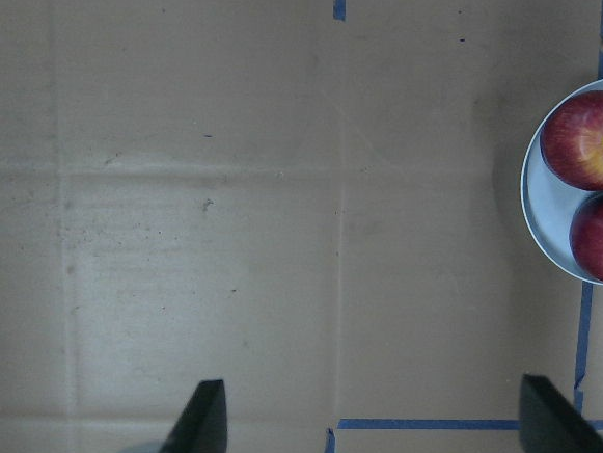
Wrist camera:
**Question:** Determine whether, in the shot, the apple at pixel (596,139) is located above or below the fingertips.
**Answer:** above

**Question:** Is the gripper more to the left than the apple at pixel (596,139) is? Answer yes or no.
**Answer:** yes

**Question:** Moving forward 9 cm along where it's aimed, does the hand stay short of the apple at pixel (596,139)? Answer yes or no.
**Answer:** yes

